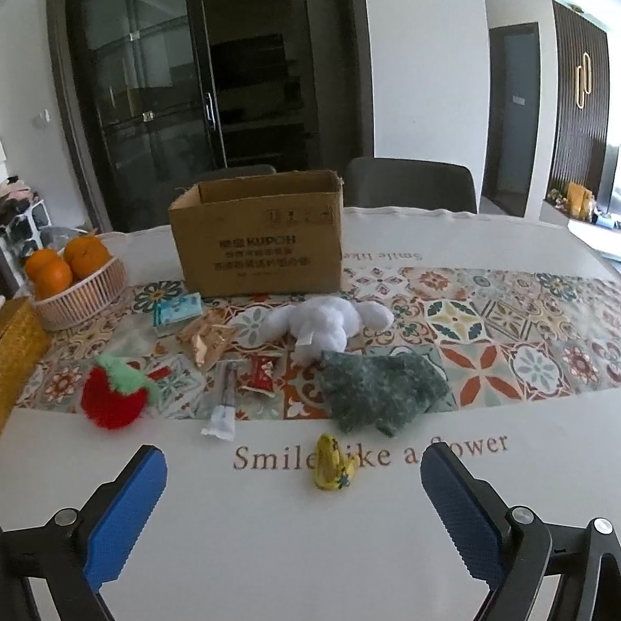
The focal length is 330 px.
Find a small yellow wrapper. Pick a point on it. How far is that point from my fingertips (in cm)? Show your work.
Where the fingertips would meet: at (295, 445), depth ~ 12.9 cm
Small yellow wrapper: at (331, 465), depth ~ 27.0 cm
Ahead = object depth - fingertip depth = 27.0 - 12.9 = 14.1 cm
Right of the fingertips ~ 3.2 cm
Down from the fingertips ~ 5.8 cm
Distance = sqrt(ahead**2 + right**2 + down**2) = sqrt(14.1**2 + 3.2**2 + 5.8**2) = 15.6 cm
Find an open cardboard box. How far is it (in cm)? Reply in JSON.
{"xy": [259, 241], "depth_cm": 42.0}
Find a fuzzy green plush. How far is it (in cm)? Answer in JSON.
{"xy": [381, 387], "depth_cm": 31.0}
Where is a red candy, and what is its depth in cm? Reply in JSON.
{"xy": [259, 374], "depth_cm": 35.1}
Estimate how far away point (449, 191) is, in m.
0.733
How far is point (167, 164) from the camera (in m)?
1.457
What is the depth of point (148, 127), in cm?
129.4
